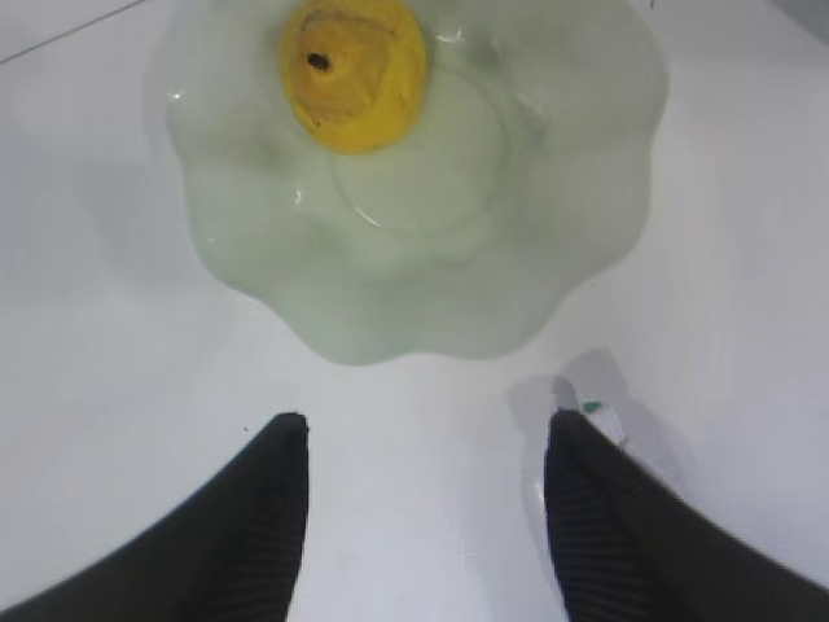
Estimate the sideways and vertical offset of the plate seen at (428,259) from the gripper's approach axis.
Right by 0.3 cm / down by 3.1 cm.
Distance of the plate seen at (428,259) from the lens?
33.0 cm.
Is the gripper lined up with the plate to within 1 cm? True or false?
False.
